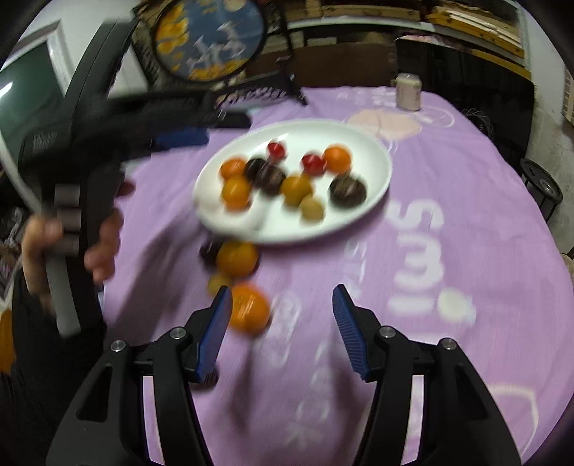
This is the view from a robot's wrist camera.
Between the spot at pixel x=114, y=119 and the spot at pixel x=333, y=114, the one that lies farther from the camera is the spot at pixel x=333, y=114.
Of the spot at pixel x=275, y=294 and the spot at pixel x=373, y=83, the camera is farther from the spot at pixel x=373, y=83.
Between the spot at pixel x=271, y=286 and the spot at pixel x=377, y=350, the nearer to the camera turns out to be the spot at pixel x=377, y=350.
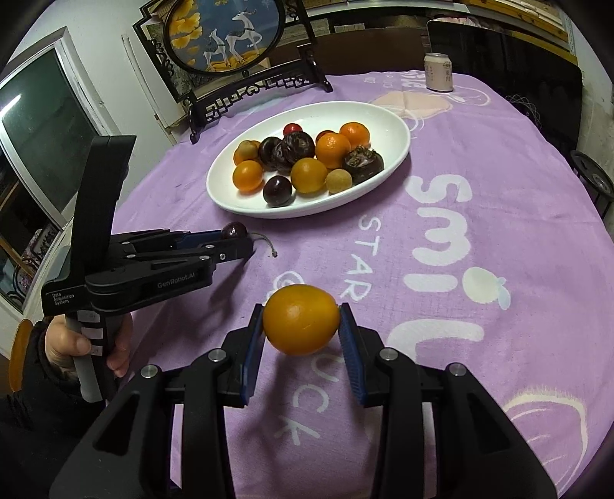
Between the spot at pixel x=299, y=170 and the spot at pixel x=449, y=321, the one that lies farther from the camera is the spot at pixel x=299, y=170.
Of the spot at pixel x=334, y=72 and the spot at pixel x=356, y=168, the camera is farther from the spot at pixel x=334, y=72.
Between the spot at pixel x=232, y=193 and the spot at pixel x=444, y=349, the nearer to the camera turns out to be the spot at pixel x=444, y=349.
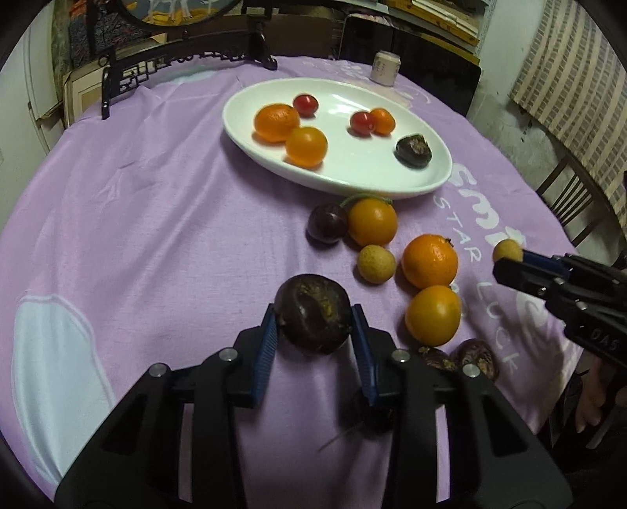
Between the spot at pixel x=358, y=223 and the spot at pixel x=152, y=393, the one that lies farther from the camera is the spot at pixel x=358, y=223.
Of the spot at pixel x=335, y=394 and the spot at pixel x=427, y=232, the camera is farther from the spot at pixel x=427, y=232.
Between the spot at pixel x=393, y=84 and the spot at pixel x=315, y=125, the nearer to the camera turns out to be the spot at pixel x=315, y=125.
